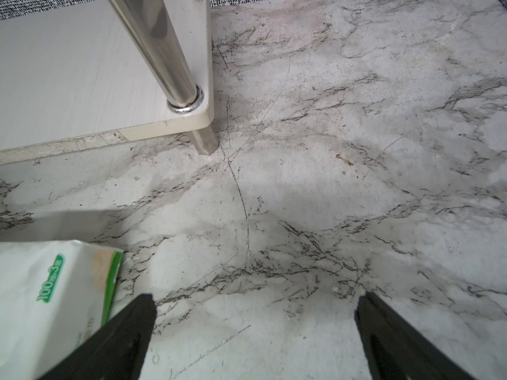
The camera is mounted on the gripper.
the white boxes at [23, 298] horizontal side vs hand - Left
the shelf leg at [185, 99] horizontal side vs hand - Left
Cam view up-or-down from the gripper's centerline for the shelf leg at [185, 99] - Up
